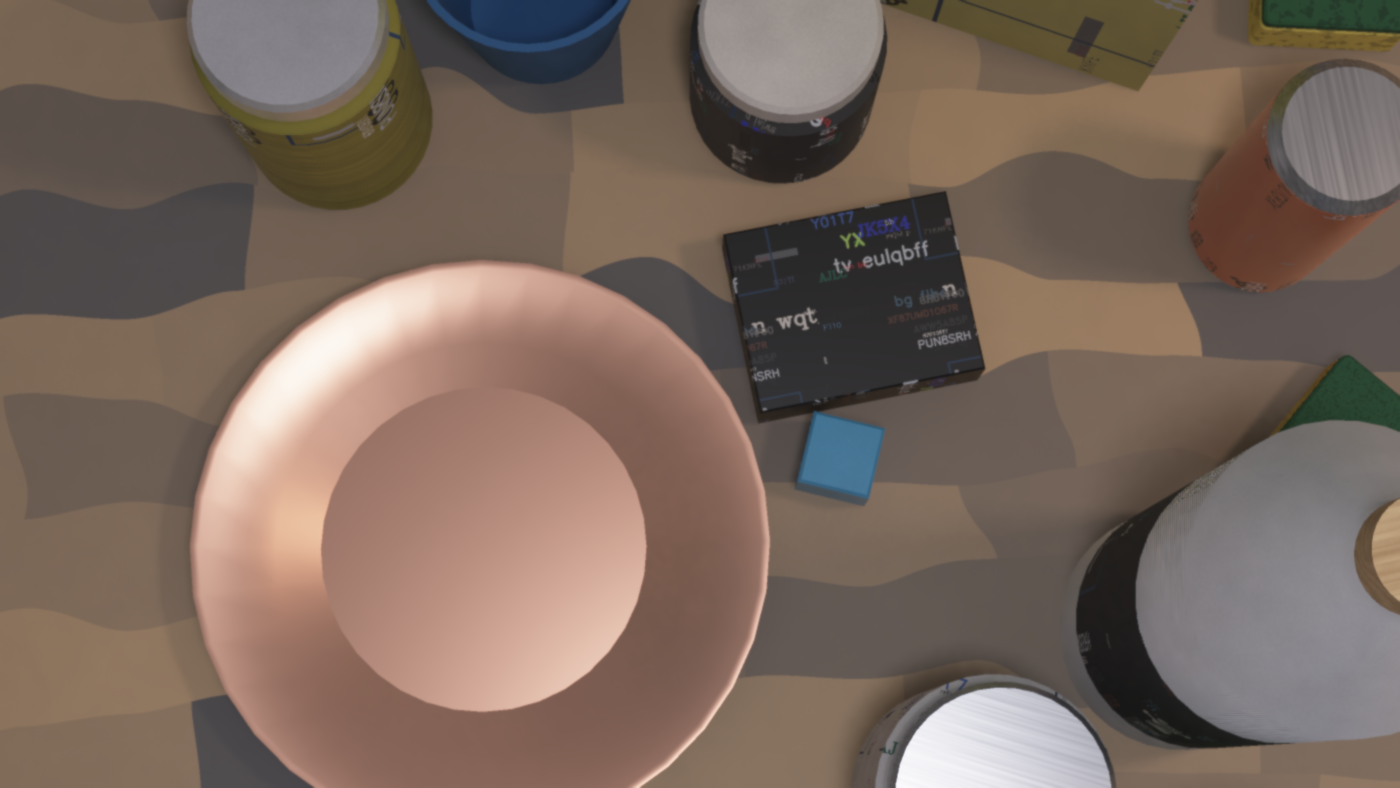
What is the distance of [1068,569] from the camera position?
904 millimetres

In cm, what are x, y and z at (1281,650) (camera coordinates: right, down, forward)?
(15.4, 6.8, 64.5)

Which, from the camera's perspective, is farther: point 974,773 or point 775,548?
point 775,548

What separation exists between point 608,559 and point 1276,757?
256 mm

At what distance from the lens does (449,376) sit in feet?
2.978

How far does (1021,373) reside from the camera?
36.04 inches

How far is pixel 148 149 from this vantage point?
36.48 inches

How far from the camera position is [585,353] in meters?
0.903

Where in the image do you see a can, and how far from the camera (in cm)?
[1301,177], 79.0 cm

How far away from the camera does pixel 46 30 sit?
93.4 cm

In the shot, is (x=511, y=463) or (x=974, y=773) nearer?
(x=974, y=773)

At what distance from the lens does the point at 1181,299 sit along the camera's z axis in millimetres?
920

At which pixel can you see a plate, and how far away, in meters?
(479,537), 0.900 meters

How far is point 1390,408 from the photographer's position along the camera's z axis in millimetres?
889

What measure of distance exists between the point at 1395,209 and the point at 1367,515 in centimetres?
34.4

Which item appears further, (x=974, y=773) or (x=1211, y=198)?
(x=1211, y=198)

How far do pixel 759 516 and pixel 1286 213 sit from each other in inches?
8.51

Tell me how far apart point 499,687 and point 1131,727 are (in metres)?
0.228

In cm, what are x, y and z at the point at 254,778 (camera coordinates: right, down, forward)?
(-16.3, 14.1, 89.0)
